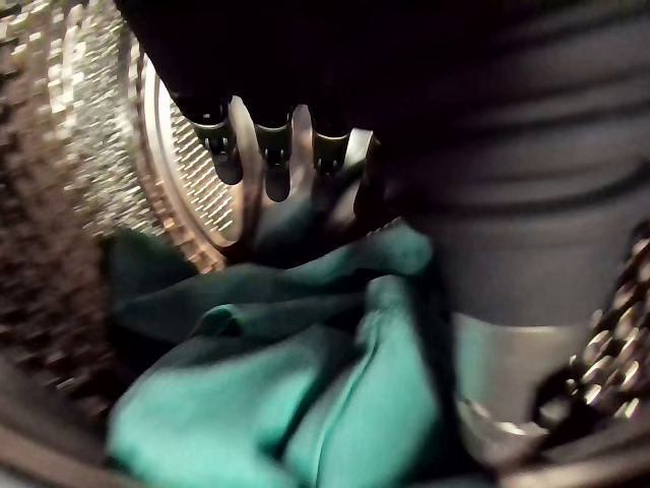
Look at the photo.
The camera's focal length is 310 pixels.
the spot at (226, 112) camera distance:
12.7 centimetres
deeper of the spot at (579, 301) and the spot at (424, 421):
the spot at (424, 421)
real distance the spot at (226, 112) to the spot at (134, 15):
5.0 centimetres
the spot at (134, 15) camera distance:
7.8 centimetres
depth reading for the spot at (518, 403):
9.7 centimetres
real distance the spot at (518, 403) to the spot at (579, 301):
4.0 centimetres
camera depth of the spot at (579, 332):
8.2 centimetres
